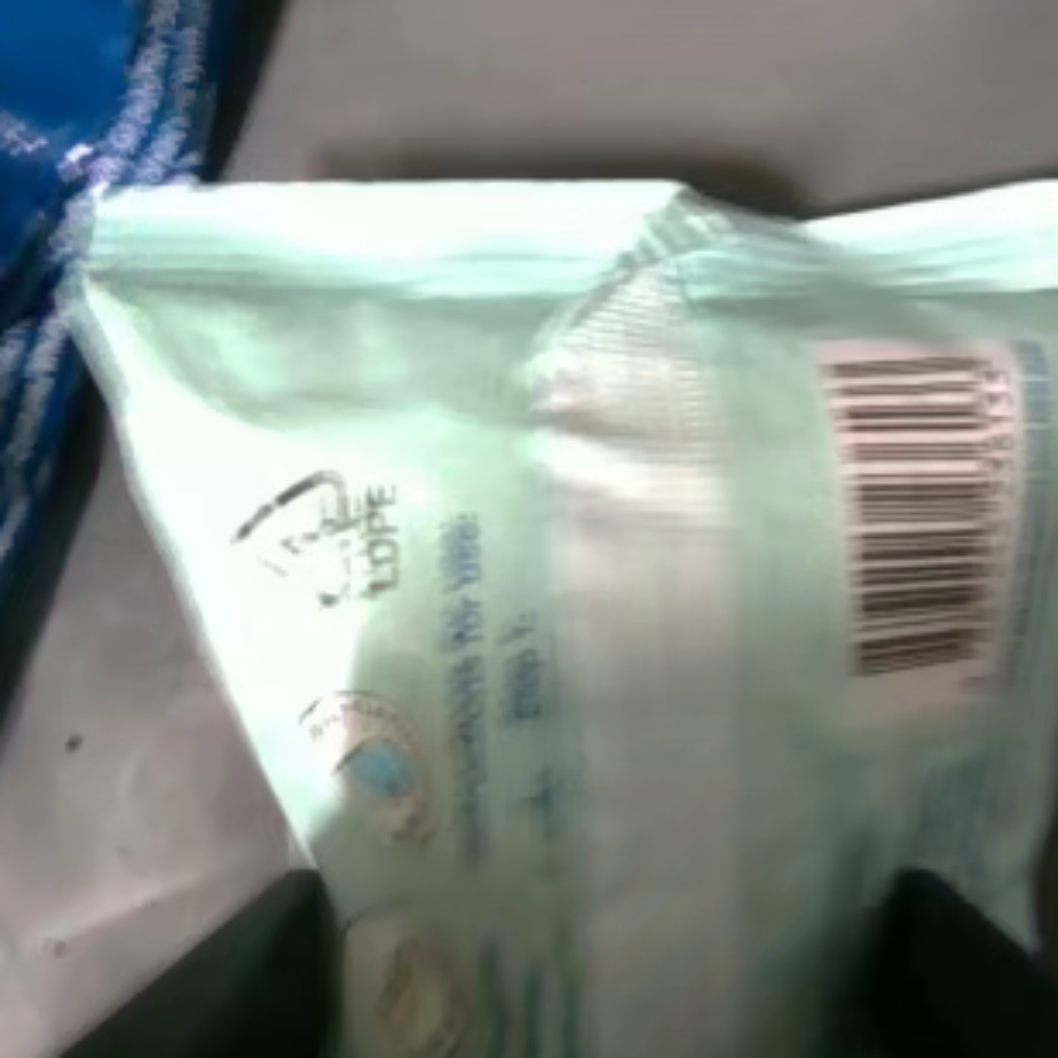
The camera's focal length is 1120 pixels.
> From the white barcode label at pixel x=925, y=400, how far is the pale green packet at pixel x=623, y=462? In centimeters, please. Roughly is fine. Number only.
2
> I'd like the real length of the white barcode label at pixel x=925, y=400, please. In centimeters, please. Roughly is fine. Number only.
3
